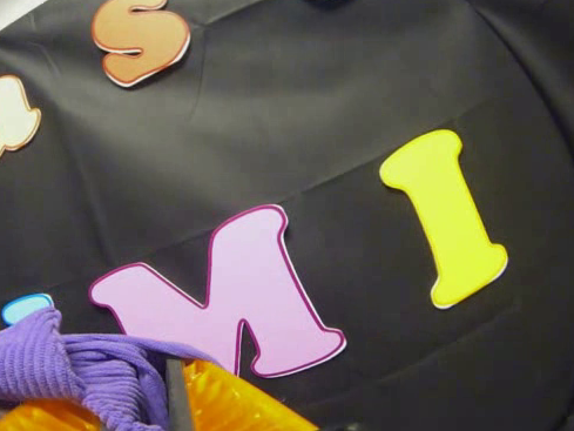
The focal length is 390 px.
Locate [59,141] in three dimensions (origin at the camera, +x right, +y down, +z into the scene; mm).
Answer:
(-404, -150, 573)

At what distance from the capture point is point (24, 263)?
1.761 ft

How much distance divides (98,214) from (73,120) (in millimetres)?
212

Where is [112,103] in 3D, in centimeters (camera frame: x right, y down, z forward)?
(-30.1, -22.6, 58.4)

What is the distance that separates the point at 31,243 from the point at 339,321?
0.532 m

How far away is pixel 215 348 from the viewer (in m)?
0.514

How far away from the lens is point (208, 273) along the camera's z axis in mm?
531

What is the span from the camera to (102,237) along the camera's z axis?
545 millimetres

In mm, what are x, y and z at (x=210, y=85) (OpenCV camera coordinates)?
(-119, -249, 591)

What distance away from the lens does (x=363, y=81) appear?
583 millimetres

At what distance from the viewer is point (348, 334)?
0.518 meters

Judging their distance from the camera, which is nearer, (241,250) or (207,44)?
(241,250)

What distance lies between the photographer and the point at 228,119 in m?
0.577

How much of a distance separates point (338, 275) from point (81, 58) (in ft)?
2.158

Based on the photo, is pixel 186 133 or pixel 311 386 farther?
pixel 186 133

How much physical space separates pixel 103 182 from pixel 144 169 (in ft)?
0.251

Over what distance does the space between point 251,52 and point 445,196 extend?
1.373 ft

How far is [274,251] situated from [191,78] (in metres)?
0.359

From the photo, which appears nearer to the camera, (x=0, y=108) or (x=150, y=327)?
(x=150, y=327)

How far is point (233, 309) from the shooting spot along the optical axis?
51.8cm

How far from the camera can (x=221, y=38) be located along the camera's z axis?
0.604 meters
